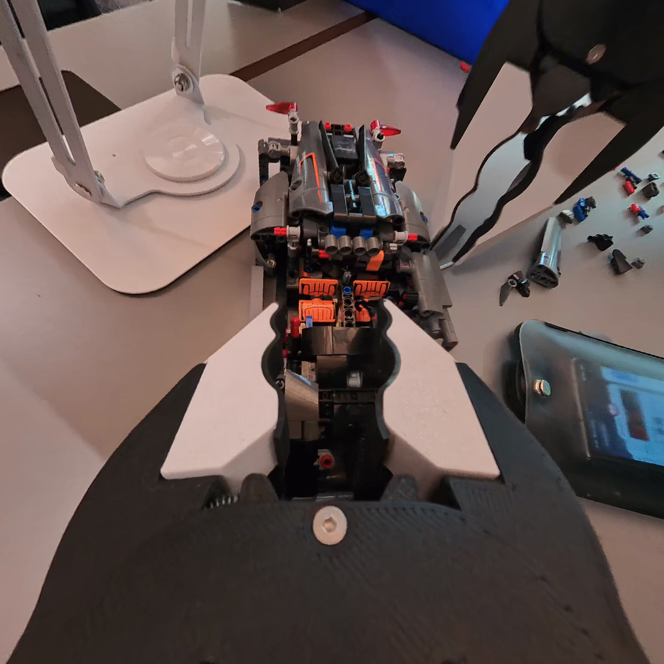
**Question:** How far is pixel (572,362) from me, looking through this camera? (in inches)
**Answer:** Approximately 7.5 in.

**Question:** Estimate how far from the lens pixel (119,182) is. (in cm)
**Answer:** It's about 21.4 cm away.

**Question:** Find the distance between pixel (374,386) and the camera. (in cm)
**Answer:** Its depth is about 14.8 cm.

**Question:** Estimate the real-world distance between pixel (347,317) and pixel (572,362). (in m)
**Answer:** Roughly 0.161 m in a straight line.

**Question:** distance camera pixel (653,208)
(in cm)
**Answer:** 29.7 cm.

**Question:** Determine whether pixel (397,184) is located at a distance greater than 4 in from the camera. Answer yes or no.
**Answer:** Yes

